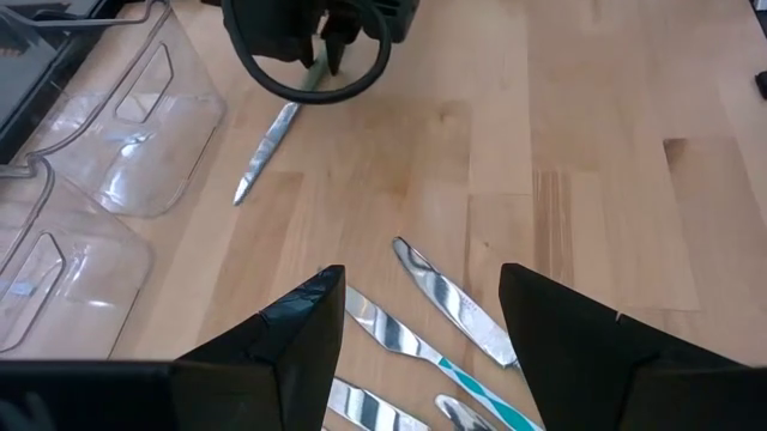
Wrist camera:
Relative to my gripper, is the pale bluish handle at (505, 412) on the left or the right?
Right.
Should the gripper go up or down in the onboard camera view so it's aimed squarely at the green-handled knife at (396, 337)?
Down.
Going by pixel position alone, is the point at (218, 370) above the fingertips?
No.
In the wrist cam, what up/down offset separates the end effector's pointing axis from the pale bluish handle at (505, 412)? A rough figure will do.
Down: 12 centimetres.
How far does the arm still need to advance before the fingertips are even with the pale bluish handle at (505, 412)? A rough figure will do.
7 centimetres.
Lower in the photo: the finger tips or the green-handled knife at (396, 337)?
The green-handled knife at (396, 337).
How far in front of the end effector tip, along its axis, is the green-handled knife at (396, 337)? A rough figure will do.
11 centimetres.
